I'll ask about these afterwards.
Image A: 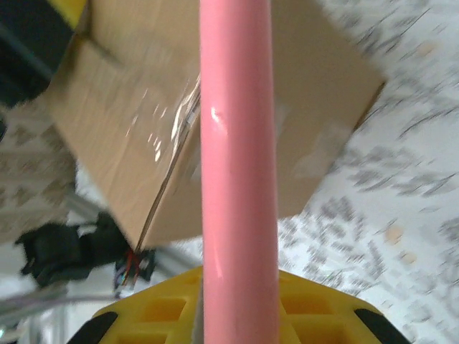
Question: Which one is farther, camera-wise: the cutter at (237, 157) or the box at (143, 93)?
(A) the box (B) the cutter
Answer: (A)

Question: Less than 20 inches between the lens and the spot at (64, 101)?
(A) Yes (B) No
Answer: (A)

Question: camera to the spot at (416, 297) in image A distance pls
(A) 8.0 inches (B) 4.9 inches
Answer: (A)

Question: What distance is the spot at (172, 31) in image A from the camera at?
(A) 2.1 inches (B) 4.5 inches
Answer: (B)

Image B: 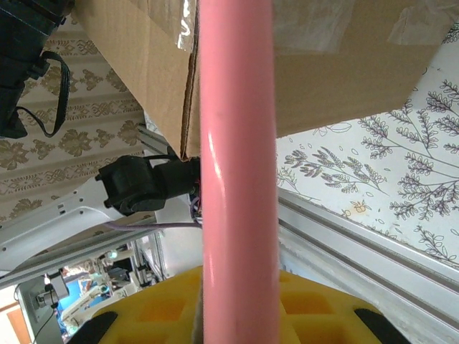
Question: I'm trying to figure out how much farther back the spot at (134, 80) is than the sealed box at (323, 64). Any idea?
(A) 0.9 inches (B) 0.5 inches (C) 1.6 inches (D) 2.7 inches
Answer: (A)

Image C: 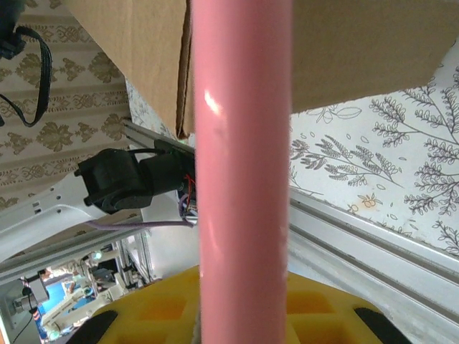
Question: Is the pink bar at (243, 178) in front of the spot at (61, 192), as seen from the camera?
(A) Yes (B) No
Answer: (A)

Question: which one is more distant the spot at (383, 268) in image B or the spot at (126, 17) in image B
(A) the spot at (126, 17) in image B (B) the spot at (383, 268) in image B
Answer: (B)

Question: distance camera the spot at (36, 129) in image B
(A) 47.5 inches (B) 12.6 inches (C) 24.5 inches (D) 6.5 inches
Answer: (C)

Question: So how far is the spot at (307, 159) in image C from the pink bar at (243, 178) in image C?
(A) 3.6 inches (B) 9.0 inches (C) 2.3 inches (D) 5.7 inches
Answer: (B)

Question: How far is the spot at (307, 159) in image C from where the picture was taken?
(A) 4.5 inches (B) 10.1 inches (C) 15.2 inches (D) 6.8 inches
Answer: (B)

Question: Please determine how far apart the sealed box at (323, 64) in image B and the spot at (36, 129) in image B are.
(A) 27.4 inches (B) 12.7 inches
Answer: (A)

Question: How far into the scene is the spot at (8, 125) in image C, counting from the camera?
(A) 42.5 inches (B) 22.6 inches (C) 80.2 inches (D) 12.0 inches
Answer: (B)

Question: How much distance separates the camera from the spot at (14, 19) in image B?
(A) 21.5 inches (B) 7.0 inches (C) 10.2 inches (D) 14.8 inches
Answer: (B)

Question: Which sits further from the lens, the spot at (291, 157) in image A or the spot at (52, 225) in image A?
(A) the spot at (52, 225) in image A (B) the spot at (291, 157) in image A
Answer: (A)

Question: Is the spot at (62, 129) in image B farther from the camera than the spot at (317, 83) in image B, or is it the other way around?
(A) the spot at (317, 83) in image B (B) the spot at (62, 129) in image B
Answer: (B)

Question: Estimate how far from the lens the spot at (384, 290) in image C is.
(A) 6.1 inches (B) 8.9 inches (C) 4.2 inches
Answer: (B)

